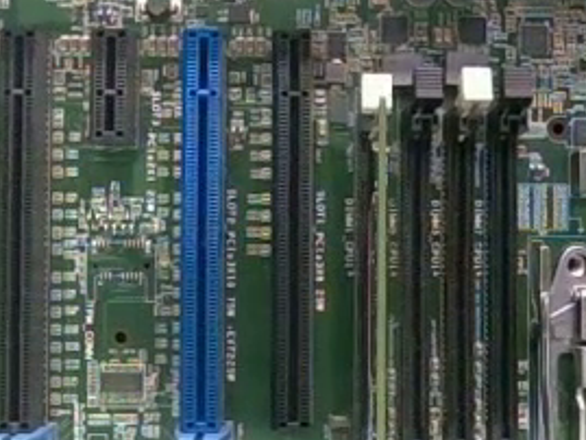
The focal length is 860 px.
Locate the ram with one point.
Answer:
(382,325)

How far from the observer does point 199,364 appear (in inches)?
7.77

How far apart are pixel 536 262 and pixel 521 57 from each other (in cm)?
5.0

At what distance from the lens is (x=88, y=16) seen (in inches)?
8.22

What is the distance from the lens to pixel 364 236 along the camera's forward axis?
205mm

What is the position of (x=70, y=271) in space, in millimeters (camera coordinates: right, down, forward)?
(-53, 12, 206)

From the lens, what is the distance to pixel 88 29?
0.209m

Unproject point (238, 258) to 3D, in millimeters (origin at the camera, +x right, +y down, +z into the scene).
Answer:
(-13, 9, 206)

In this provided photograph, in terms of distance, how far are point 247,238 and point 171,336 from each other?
0.029 metres

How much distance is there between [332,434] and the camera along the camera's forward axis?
0.670 ft

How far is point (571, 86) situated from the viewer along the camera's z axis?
0.207m

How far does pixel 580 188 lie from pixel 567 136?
0.013 m

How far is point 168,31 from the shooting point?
208mm

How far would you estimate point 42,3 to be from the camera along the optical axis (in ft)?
0.686

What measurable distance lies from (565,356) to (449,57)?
0.251 ft
